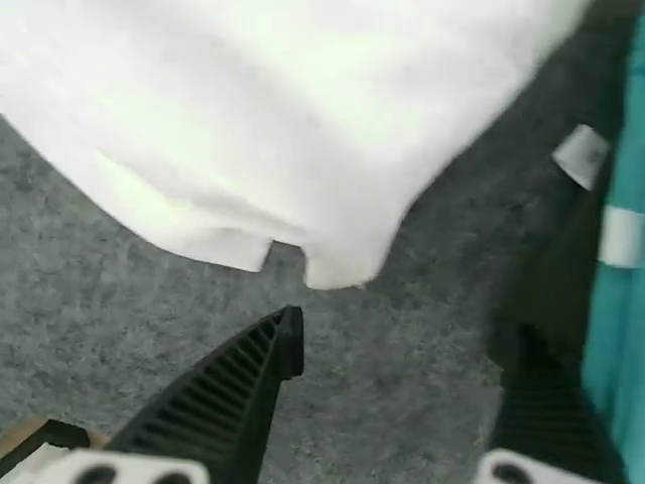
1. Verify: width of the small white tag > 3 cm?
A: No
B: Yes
A
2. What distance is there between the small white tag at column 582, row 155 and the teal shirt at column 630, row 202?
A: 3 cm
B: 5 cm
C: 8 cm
A
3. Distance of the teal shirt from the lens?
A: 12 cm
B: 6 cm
A
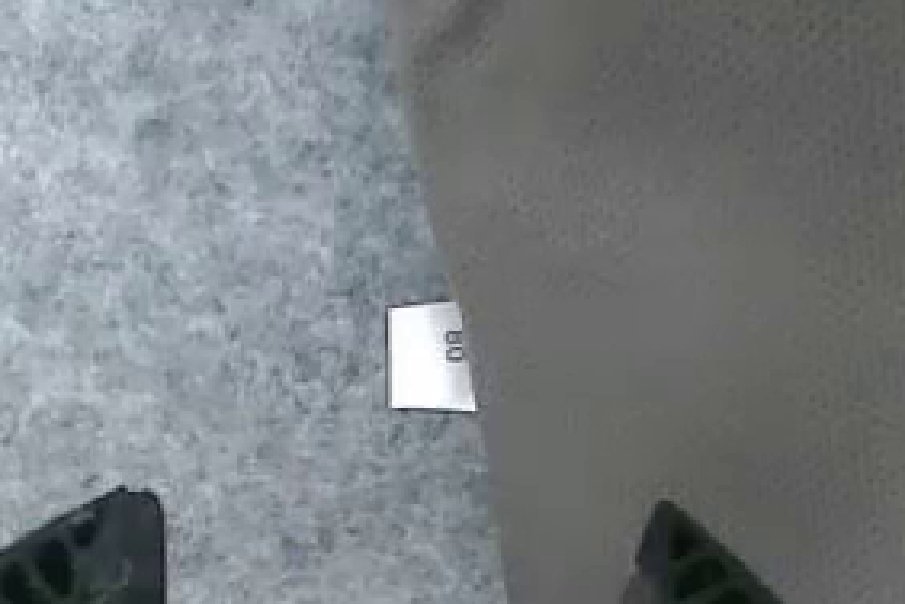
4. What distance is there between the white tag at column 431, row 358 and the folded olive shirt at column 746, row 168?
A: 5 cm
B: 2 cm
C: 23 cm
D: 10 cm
A
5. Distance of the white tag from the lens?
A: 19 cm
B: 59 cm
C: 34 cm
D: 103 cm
A
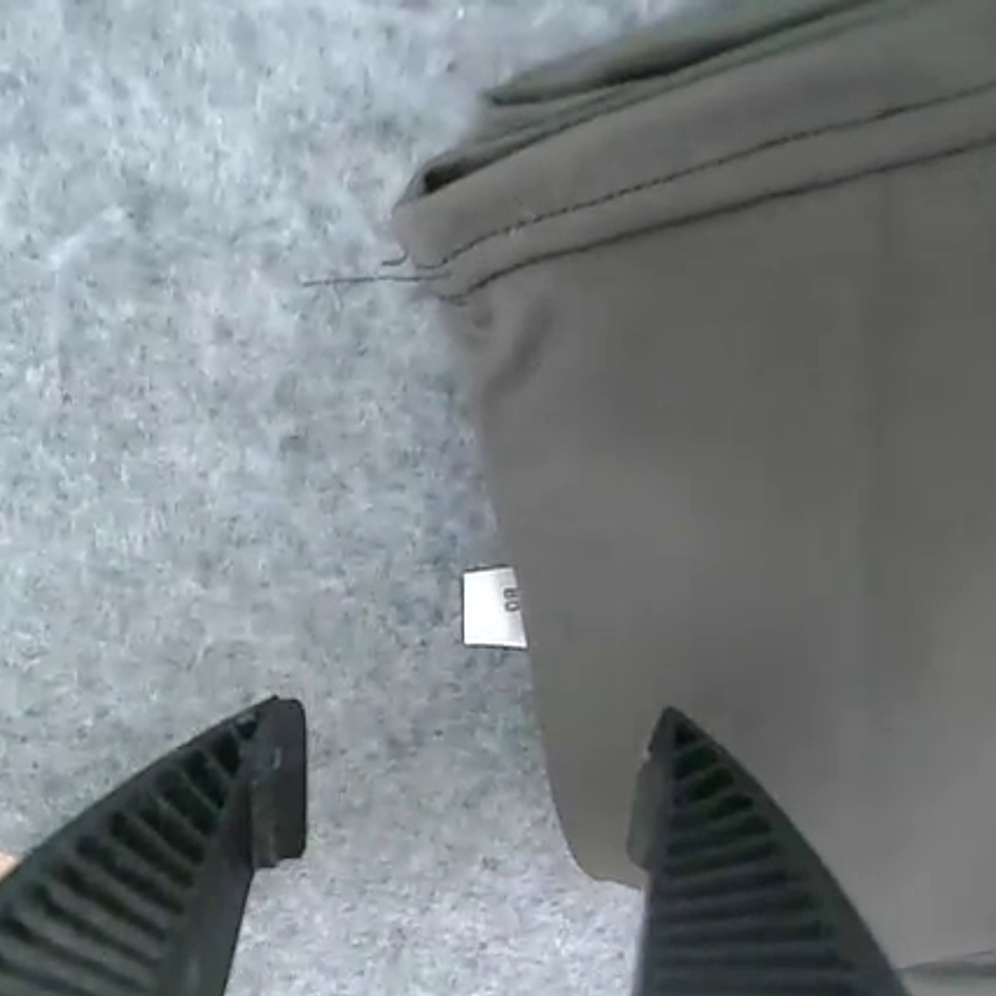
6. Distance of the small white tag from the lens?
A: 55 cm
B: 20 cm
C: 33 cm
B
